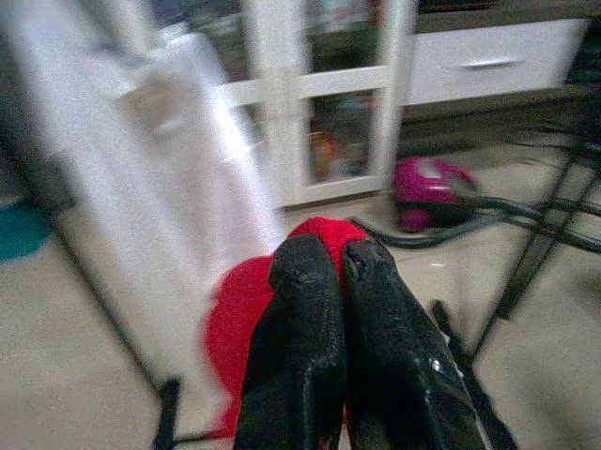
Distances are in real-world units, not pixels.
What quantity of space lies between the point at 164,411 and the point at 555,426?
81.5 centimetres

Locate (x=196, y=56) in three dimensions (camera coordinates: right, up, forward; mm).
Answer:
(-85, 129, 296)

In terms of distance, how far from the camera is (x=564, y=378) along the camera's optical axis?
0.857m

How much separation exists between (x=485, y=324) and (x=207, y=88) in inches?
27.03

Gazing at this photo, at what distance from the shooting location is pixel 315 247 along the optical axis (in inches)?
3.15

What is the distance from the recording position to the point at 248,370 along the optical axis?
6.4 centimetres

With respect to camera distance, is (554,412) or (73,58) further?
(554,412)

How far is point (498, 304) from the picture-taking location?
2.288 ft

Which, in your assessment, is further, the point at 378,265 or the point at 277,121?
the point at 277,121

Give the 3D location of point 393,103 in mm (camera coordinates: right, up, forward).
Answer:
(259, 353, 1131)

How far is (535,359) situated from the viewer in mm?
888

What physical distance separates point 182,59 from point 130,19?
28.21 inches

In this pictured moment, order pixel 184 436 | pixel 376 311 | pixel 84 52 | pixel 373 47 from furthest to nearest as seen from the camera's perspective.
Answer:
pixel 373 47 → pixel 184 436 → pixel 84 52 → pixel 376 311

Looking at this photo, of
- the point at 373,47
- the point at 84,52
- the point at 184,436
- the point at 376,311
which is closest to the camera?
the point at 376,311

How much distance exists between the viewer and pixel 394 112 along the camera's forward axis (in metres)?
1.155

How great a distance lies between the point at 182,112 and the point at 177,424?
703mm

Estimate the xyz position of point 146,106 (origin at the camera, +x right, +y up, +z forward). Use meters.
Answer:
(-0.152, 0.111, 0.361)

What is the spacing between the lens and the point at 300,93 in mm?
1043

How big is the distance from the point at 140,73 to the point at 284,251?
1.078 feet

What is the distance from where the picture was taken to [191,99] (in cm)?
32.6

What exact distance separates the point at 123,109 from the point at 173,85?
89 mm

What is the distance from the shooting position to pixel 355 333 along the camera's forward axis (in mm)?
64

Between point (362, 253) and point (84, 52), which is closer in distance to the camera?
point (362, 253)
